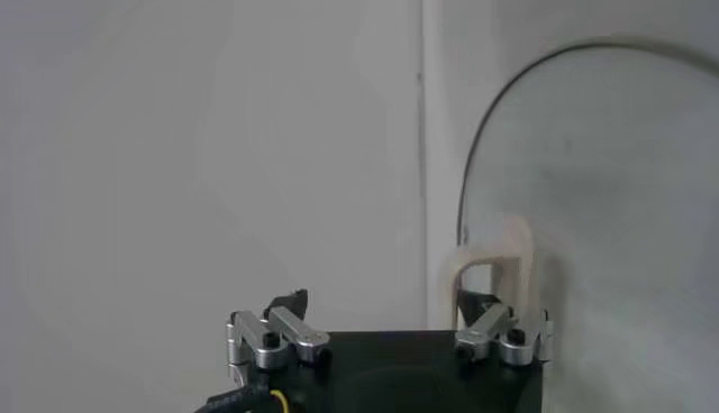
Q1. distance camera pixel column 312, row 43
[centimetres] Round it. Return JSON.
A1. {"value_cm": 43}

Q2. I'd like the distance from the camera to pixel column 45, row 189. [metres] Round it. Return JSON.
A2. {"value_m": 0.43}

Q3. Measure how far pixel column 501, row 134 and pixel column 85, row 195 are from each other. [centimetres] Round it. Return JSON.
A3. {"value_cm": 46}

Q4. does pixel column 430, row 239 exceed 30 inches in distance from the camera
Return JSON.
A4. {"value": false}

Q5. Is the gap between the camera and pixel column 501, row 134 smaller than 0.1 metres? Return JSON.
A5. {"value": false}

